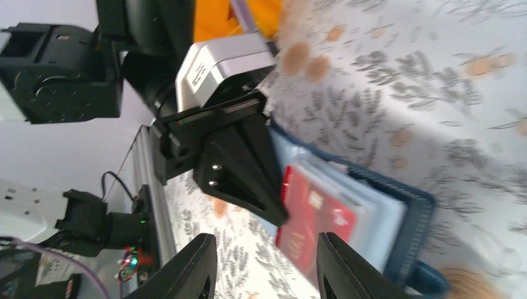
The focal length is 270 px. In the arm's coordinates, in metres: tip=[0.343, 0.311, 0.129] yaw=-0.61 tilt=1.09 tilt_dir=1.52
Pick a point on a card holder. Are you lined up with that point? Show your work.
Card holder: at (407, 271)
Where the gripper would land if lowered vertically: (368, 253)
Error right in the picture ≈ 0.014 m
Error up in the picture ≈ -0.009 m
Picture right, in the arm's axes = (cos(yaw), sin(yaw)) = (cos(-0.61), sin(-0.61)) = (0.820, -0.573)
Picture up, in the arm's axes = (-sin(yaw), cos(yaw)) = (0.573, 0.820)
Move = error right · picture right + error up · picture up = 0.014 · (0.820, -0.573) + (-0.009) · (0.573, 0.820) = (0.006, -0.015) m
Goal = tip + move = (0.343, 0.311) + (0.006, -0.015) = (0.349, 0.296) m
Length of the move = √(0.006² + (-0.015)²) = 0.016 m
Lined up (within 0.02 m)? 0.016 < 0.02, so yes
